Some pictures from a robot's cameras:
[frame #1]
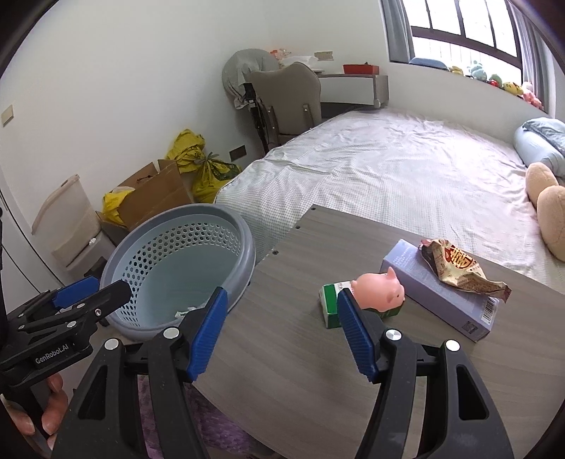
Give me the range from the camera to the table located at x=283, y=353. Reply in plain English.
Around 19.1 centimetres.
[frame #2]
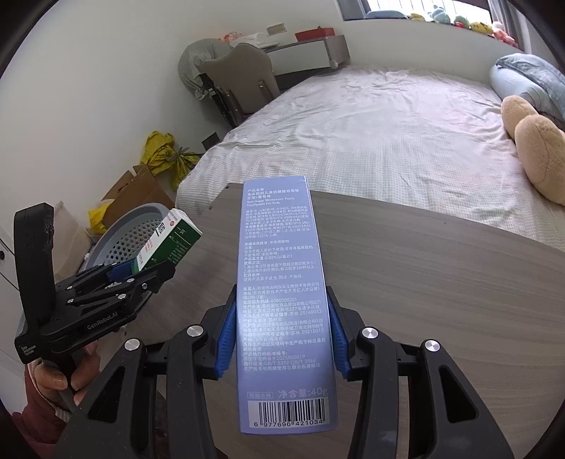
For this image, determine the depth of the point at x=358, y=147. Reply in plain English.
It's 47.0 centimetres away.
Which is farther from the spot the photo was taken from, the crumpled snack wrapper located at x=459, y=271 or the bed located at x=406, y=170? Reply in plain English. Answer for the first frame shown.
The bed is the farther one.
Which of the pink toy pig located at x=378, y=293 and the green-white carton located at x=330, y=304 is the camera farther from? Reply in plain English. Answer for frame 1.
The green-white carton is farther.
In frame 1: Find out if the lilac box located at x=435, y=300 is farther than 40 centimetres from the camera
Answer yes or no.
No
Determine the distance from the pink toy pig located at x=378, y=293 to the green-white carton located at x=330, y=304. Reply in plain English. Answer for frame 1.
About 4.8 centimetres, straight-line.
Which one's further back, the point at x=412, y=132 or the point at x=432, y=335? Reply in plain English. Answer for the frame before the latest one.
The point at x=412, y=132 is the farther one.
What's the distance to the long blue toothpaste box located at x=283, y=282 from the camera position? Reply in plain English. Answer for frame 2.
About 10.4 centimetres from the camera.
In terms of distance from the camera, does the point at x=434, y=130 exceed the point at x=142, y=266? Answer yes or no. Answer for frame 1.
Yes
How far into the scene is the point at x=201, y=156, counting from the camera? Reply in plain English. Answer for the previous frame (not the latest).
Approximately 124.0 centimetres.
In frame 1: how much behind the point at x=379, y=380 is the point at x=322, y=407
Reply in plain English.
8.3 centimetres, approximately.
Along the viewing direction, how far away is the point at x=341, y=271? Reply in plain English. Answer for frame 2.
Roughly 20.0 centimetres.
